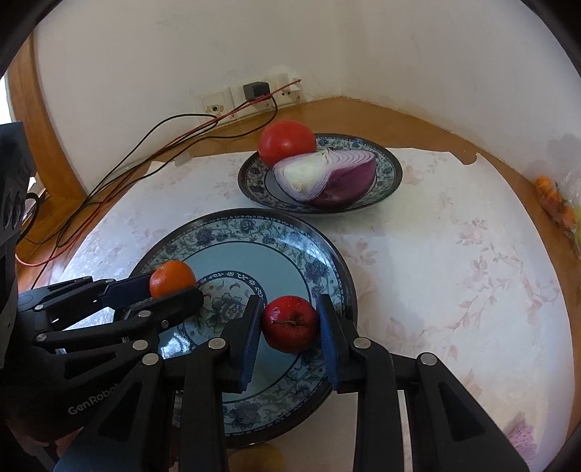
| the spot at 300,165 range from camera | 6 in |
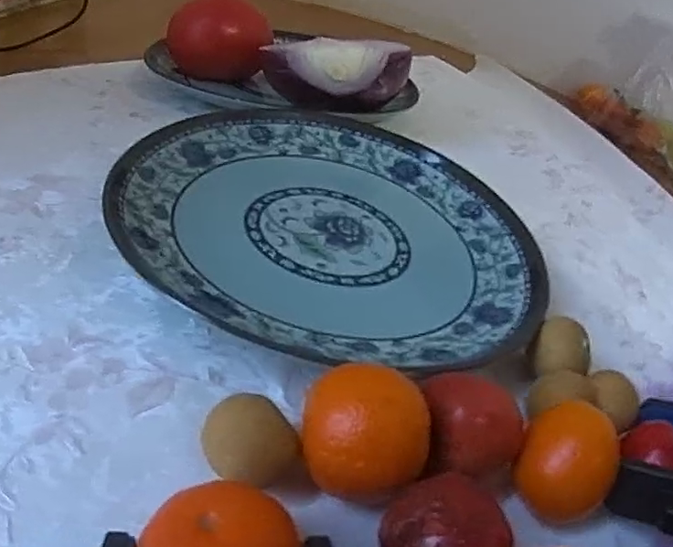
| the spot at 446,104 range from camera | 16 in |
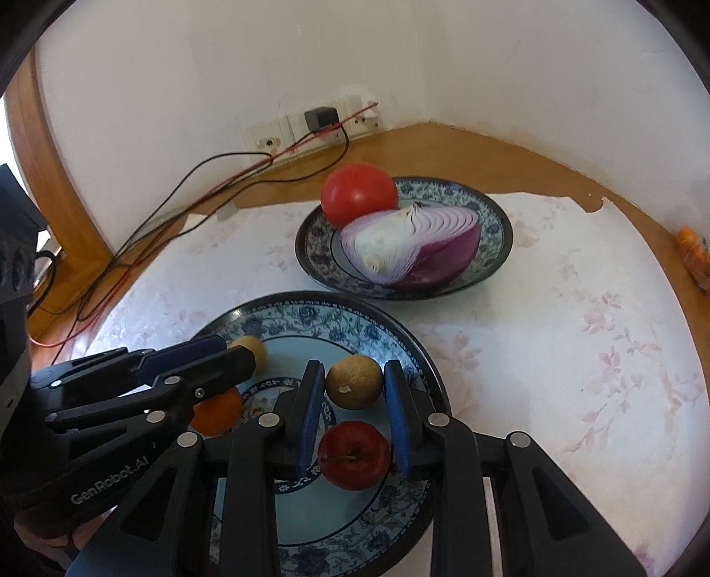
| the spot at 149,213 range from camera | 15 in |
